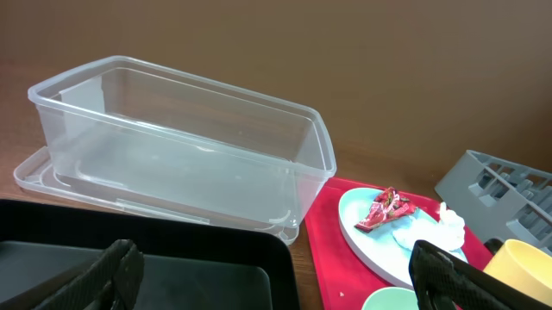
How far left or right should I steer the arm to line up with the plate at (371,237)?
131 mm right
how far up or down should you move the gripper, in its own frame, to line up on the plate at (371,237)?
197 mm down
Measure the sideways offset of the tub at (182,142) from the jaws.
89 mm left
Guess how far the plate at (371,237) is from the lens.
about 383 mm
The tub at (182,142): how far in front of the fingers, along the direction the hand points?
about 175 mm
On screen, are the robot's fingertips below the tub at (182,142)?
yes
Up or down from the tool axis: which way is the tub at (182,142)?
down
